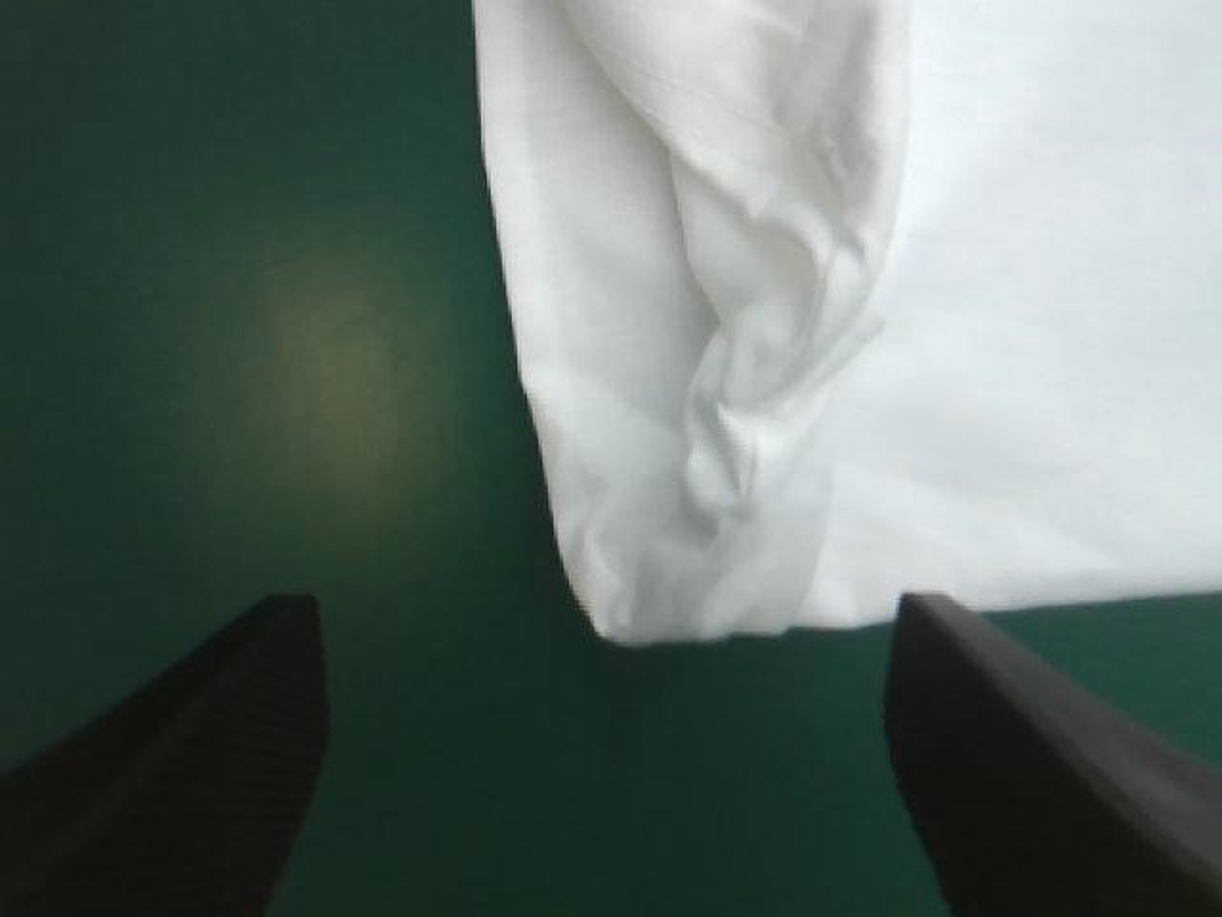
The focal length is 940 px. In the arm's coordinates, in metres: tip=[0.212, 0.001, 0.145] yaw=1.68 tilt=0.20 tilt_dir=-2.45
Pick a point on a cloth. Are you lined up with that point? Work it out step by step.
Cloth: at (770, 463)
Spot straight below the gripper: (643, 518)
Error right in the picture ≈ 0.022 m
Error up in the picture ≈ 0.017 m
Picture right, in the arm's axes = (cos(yaw), sin(yaw)) = (cos(1.68), sin(1.68)) = (-0.109, 0.994)
Picture up, in the arm's axes = (-sin(yaw), cos(yaw)) = (-0.994, -0.109)
Move = error right × picture right + error up × picture up = 0.022 × (-0.109, 0.994) + 0.017 × (-0.994, -0.109) = (-0.019, 0.020) m
Goal = tip + move = (0.212, 0.001) + (-0.019, 0.020) = (0.193, 0.021) m
Length of the move = √((-0.019)² + 0.020²) = 0.028 m
Lined up (within 0.02 m)? 0.028 ≥ 0.02, so no
